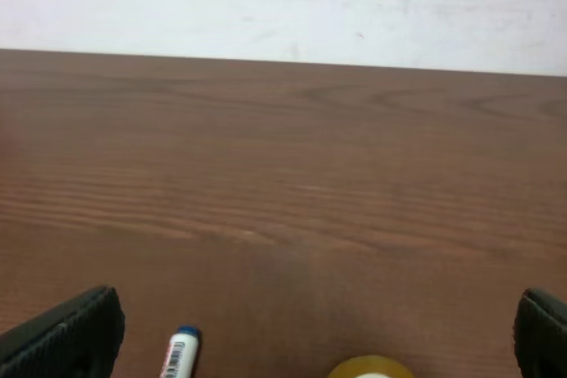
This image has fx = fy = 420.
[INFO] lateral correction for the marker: left
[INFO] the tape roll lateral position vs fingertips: 3cm right
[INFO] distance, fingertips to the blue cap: 17cm
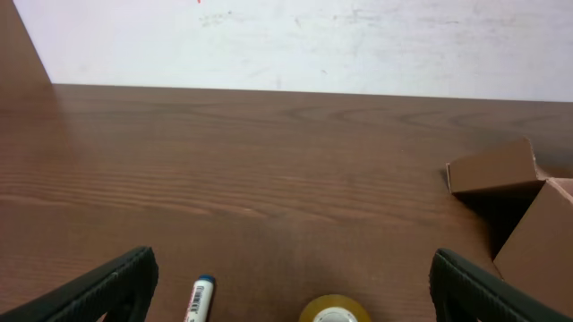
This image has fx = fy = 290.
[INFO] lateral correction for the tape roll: right
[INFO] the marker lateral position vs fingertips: 7cm left
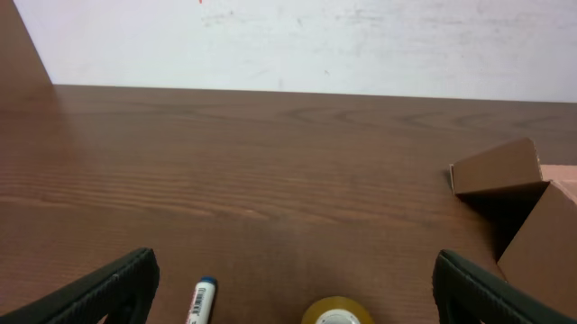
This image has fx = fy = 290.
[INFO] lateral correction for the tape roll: right
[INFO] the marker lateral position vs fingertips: 7cm left
